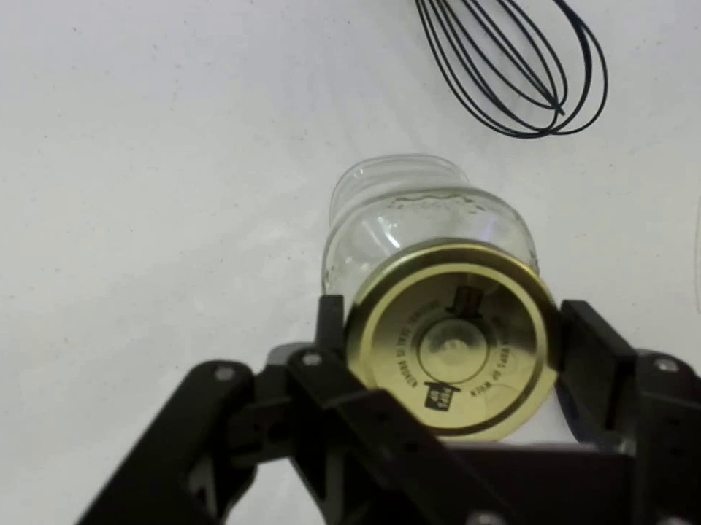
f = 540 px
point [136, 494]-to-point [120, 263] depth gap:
25.9 cm.
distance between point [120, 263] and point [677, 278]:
35.4 cm.
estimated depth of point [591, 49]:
29.9 cm.
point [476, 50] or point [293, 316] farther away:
Point [293, 316].
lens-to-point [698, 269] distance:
33.6 cm.
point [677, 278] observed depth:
33.8 cm.
